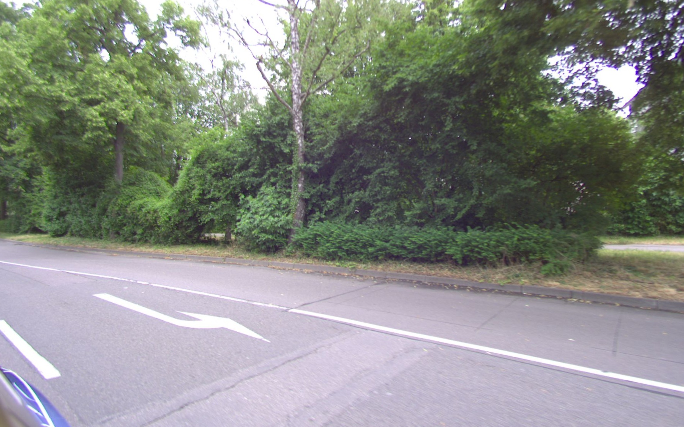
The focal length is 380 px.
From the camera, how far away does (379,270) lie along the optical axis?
9.58m

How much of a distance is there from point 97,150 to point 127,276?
372 inches

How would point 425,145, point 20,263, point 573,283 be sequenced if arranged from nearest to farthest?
1. point 573,283
2. point 425,145
3. point 20,263

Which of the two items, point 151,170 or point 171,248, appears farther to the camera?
point 151,170

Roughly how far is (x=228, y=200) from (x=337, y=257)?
5846mm

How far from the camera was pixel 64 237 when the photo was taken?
74.8 feet

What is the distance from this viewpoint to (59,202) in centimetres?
2168

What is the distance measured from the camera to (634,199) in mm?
9400

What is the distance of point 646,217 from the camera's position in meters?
16.9

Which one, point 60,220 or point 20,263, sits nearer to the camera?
point 20,263

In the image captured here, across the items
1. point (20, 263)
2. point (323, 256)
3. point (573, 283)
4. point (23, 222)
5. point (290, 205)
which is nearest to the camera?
point (573, 283)

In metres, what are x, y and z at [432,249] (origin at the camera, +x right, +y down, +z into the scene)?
(2.13, 0.82, 8.94)

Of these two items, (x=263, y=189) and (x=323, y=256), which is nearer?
(x=323, y=256)

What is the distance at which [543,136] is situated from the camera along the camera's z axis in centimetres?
831

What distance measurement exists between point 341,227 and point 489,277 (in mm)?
4236

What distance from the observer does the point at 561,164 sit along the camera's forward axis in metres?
9.03

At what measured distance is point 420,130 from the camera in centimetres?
1090

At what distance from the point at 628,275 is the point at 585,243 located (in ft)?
3.00

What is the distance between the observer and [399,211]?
35.0 ft

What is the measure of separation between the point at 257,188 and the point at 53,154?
7914 mm

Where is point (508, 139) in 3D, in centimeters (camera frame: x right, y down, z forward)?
(382, -164, 873)

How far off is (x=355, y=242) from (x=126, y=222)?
1239 centimetres

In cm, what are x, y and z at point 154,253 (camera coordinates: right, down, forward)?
(-735, 153, 1497)
